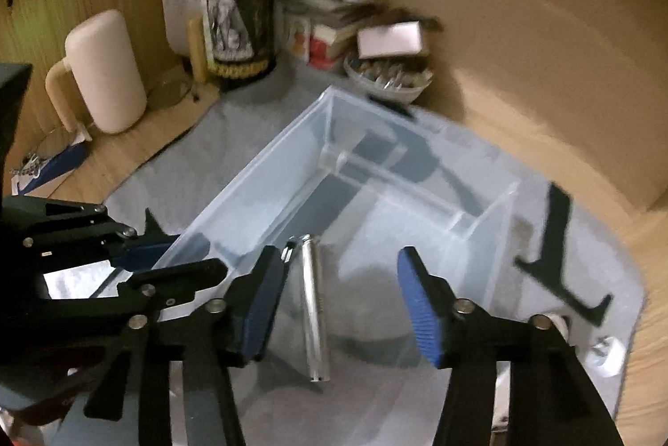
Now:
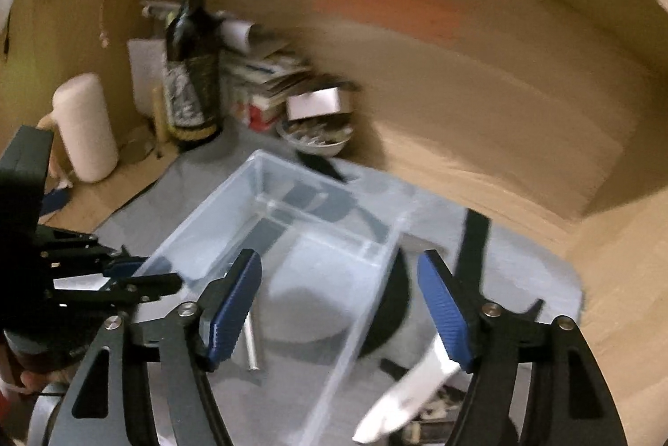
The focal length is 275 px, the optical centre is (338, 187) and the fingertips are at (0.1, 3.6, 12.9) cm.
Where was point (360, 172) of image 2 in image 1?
[441, 125]
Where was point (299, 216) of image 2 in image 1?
[375, 173]
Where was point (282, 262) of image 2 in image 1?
[355, 232]
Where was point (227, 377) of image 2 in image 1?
[281, 384]
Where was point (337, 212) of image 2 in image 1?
[420, 171]
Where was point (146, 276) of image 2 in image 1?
[172, 266]
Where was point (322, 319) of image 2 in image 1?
[403, 309]
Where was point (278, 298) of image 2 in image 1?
[349, 280]
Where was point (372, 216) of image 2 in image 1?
[458, 180]
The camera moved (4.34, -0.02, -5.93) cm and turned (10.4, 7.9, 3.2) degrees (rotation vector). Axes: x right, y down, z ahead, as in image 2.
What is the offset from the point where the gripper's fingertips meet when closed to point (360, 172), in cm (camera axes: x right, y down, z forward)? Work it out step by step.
Match in image 1: (441, 125)
Lens distortion: too large to triangulate
Estimated depth ≈ 38.2 cm
Right of the camera = (x - centre x) · depth / focal length = (360 - 338) · 38.2 / 275 = 3.1 cm
Down from the camera = (y - centre y) · depth / focal length = (172 - 187) · 38.2 / 275 = -2.1 cm
Offset = (right, down, depth) - fingertips = (3.1, -2.1, 38.2) - (0.1, 3.6, 12.9) = (3.0, -5.7, 25.3) cm
Between the fingers? no
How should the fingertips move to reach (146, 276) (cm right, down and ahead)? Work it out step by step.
Match in image 1: (172, 266)
Lens distortion: too large to triangulate
Estimated depth ≈ 14.8 cm
Right of the camera ≈ -13.2 cm
Down from the camera ≈ 6.1 cm
Offset = (right, down, depth) - fingertips = (-13.2, 6.1, 14.8) - (0.1, 3.6, 12.9) = (-13.3, 2.5, 1.9) cm
Between the fingers? no
